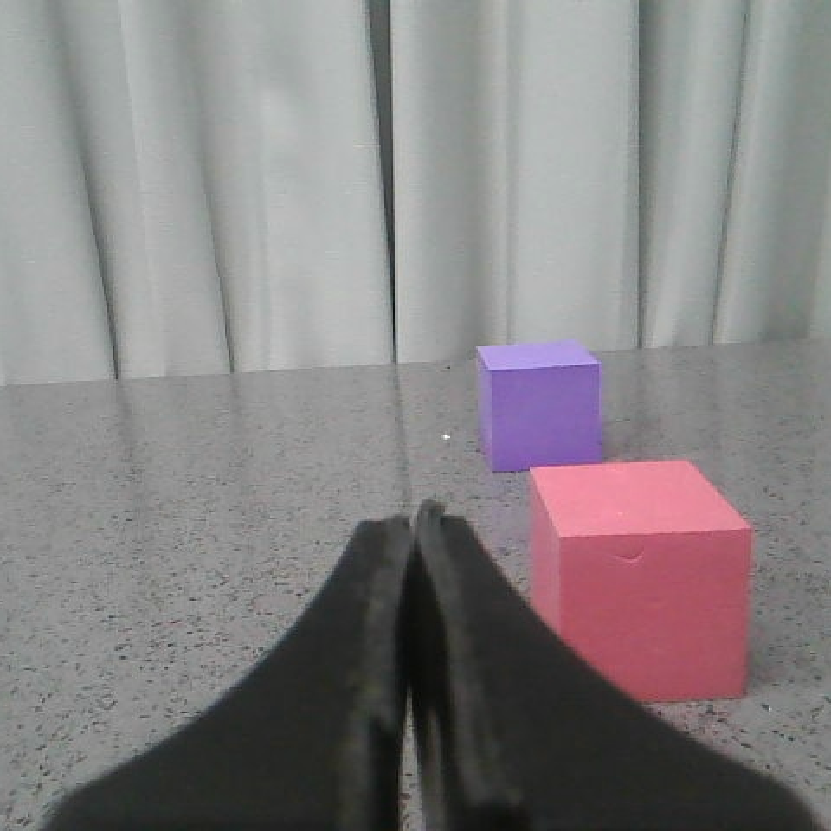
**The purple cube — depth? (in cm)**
46.5

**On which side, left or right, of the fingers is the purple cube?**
right

